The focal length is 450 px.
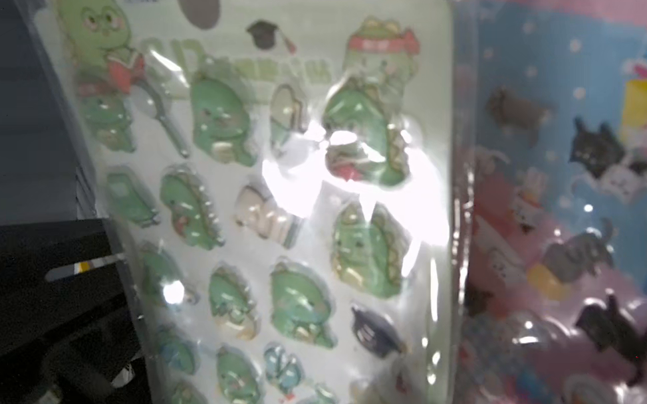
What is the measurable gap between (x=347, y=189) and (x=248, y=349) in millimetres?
57

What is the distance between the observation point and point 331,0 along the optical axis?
3.07 inches

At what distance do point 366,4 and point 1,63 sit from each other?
1.705ft

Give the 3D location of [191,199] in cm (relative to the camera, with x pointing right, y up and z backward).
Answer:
(-3.1, 0.1, -11.9)

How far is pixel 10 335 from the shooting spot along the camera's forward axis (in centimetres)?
13.0

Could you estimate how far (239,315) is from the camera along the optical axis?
125mm

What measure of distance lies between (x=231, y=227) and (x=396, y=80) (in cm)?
5.8

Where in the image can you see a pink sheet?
(646, 175)

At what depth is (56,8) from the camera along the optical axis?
0.116m

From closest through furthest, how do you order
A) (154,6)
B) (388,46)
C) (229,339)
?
(388,46)
(154,6)
(229,339)

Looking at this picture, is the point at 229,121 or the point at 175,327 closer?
the point at 229,121

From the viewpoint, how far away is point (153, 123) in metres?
0.116

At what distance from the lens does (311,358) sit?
116 millimetres

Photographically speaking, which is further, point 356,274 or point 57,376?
point 57,376

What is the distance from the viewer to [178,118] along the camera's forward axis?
4.36 inches

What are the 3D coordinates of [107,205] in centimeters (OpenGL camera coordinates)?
(-5.9, 0.0, -14.0)

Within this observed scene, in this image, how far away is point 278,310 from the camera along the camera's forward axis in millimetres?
117

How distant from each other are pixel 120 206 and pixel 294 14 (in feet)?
0.260
